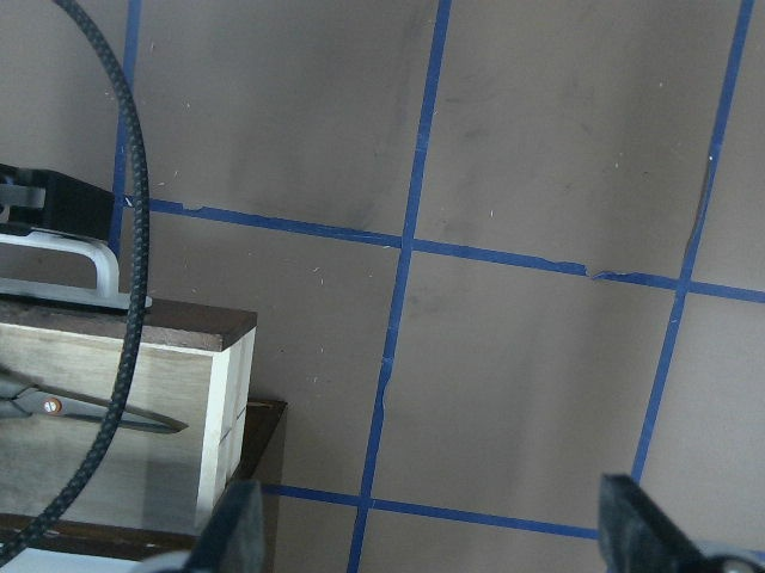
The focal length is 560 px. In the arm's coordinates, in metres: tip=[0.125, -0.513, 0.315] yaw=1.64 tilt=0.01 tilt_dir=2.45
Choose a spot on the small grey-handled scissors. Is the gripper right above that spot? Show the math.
Small grey-handled scissors: at (22, 399)
Spot straight below the gripper: (400, 319)
Offset right in the image: about -0.235 m
Offset up in the image: about -0.023 m
Image right, in the arm's axes = (cos(yaw), sin(yaw)) = (cos(1.64), sin(1.64)) = (-0.069, 0.998)
Image up, in the arm's axes = (-sin(yaw), cos(yaw)) = (-0.998, -0.069)
Move = offset right * image right + offset up * image up = -0.235 * (-0.069, 0.998) + (-0.023) * (-0.998, -0.069) = (0.039, -0.233) m
Target = tip + move = (0.125, -0.513) + (0.039, -0.233) = (0.164, -0.746) m
Distance to move = sqrt(0.039^2 + (-0.233)^2) = 0.236 m
Lined up (within 0.02 m)? 0.236 >= 0.02, so no
